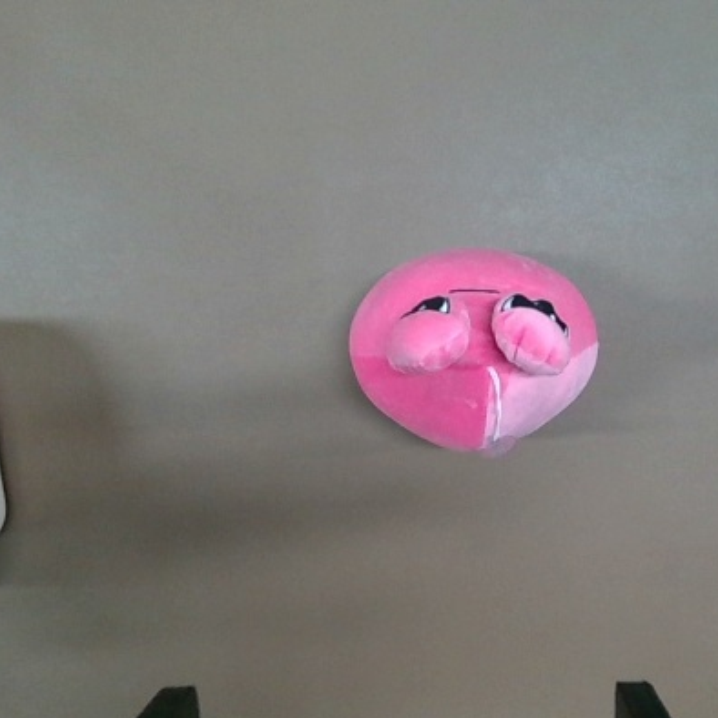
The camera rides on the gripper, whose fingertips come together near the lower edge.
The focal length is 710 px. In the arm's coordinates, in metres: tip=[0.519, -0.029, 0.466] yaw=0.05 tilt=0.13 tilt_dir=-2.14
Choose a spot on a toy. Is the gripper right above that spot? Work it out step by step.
Toy: at (472, 341)
Where the gripper would land: (469, 419)
Gap right in the picture ≈ 0.004 m
Gap up in the picture ≈ 0.056 m
Picture right, in the arm's axes = (cos(yaw), sin(yaw)) = (cos(0.05), sin(0.05)) = (0.999, 0.050)
Picture up, in the arm's axes = (-sin(yaw), cos(yaw)) = (-0.050, 0.999)
Move = gap right × picture right + gap up × picture up = 0.004 × (0.999, 0.050) + 0.056 × (-0.050, 0.999) = (0.001, 0.056) m
Goal = tip + move = (0.519, -0.029) + (0.001, 0.056) = (0.520, 0.027) m
Distance to move = √(0.001² + 0.056²) = 0.056 m
Lined up (within 0.02 m)? 0.056 ≥ 0.02, so no
